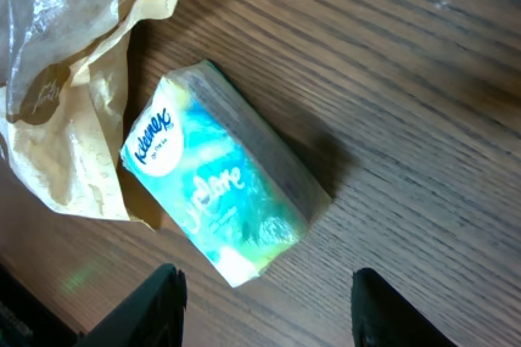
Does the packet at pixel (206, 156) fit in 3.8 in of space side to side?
yes

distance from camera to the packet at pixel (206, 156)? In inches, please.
5.5

